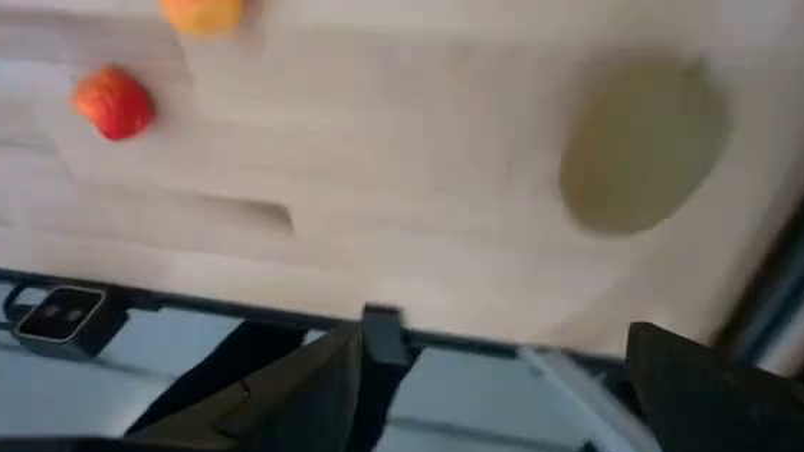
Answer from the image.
Give your best guess for how wide the kiwi at (646, 143) is.
Roughly 3.5 in.
From where this photo was taken, how far away is the kiwi at (646, 143)?
Roughly 8.4 in.
